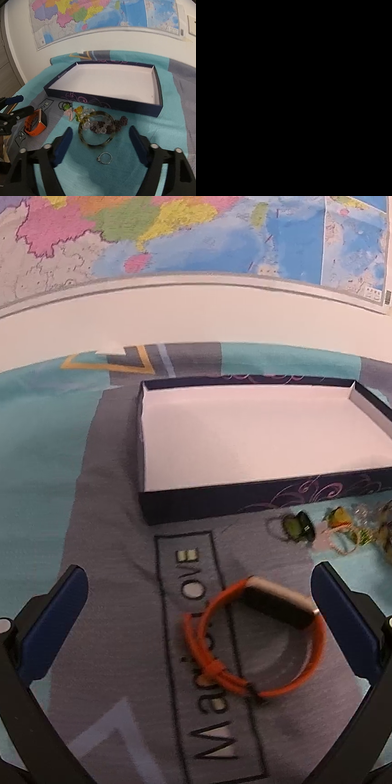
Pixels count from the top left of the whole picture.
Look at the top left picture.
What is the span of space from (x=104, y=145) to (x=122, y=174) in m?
0.053

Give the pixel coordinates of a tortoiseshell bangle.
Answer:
(95, 145)

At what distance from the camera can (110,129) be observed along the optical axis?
5.41 inches

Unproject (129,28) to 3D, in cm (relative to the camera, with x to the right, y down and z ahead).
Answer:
(12.2, -28.1, 27.7)

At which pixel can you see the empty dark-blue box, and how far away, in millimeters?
(99, 101), 177 millimeters

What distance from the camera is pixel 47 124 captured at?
6.98 inches

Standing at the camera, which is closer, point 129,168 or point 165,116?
point 129,168

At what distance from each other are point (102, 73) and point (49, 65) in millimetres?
574

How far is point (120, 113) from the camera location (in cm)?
16.9

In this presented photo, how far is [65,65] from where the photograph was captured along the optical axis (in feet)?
1.546

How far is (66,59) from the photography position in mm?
495

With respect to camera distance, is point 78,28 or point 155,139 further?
point 78,28

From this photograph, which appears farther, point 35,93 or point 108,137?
point 35,93

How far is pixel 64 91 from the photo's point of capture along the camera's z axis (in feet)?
0.667

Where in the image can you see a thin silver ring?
(104, 158)

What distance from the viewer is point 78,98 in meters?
0.198

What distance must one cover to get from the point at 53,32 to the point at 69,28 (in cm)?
14.2

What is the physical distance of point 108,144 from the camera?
128 millimetres

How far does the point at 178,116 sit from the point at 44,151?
22.2 cm

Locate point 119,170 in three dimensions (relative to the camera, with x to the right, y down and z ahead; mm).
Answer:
(29, 97, 94)
